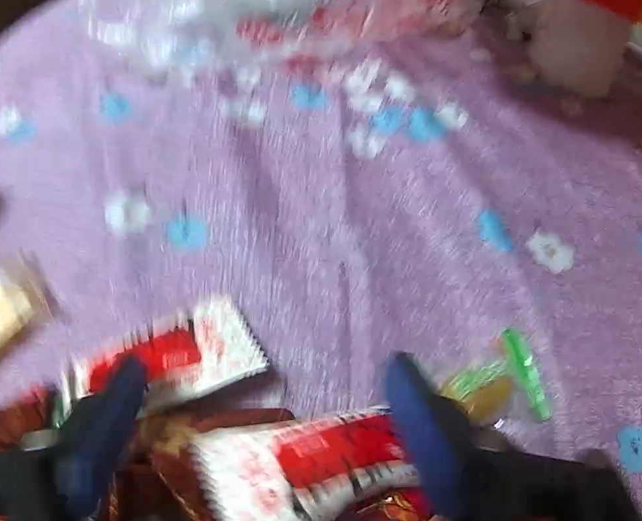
Operator: Can you see a red-and-white packet? Yes or no?
Robot: yes
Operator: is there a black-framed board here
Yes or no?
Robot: no
Operator: How far back from the lens is the spot at 209,198? I need it in inches. Answer in a sentence.
Robot: That's 7.1 in.
Operator: If I drew a straight line from the spot at 529,426 to the green-wrapped candy at 513,378, how long would it be? I need it in inches. Tell me briefly.
Robot: Around 0.8 in.
Operator: i need the depth for the spot at 238,84
I need it in inches. Answer in a sentence.
Robot: The depth is 9.0 in.
